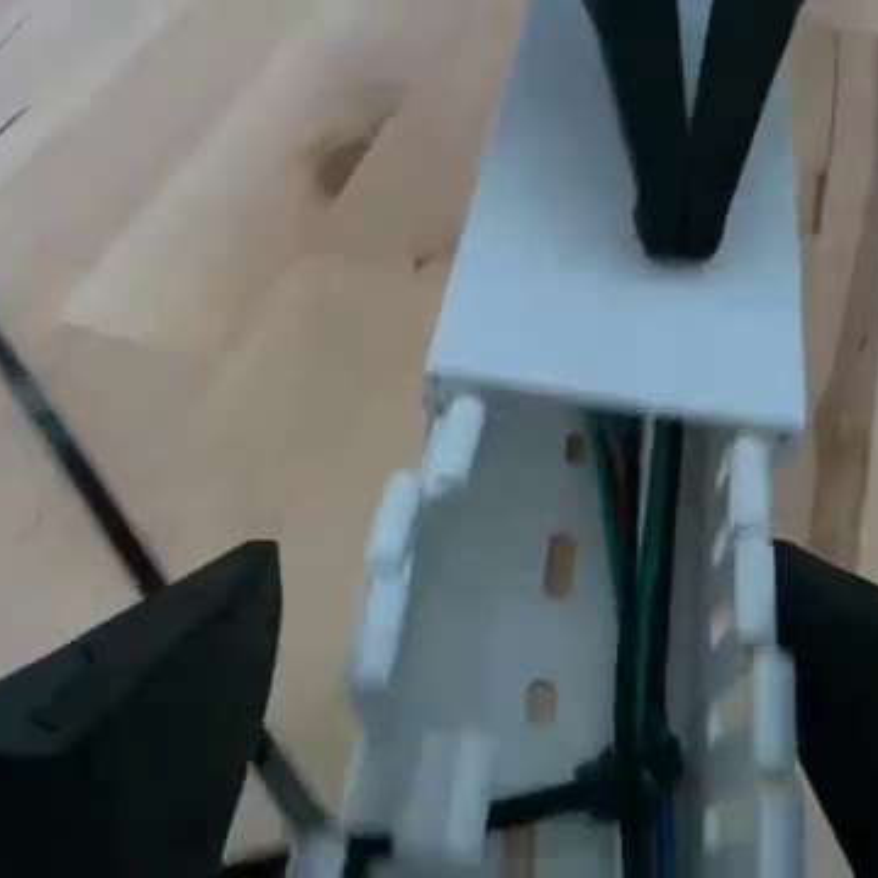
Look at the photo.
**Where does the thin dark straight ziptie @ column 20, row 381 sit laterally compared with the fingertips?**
Approximately 10.1 centimetres to the left.

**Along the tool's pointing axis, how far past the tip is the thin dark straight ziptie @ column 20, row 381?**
That'd be 6.5 centimetres.

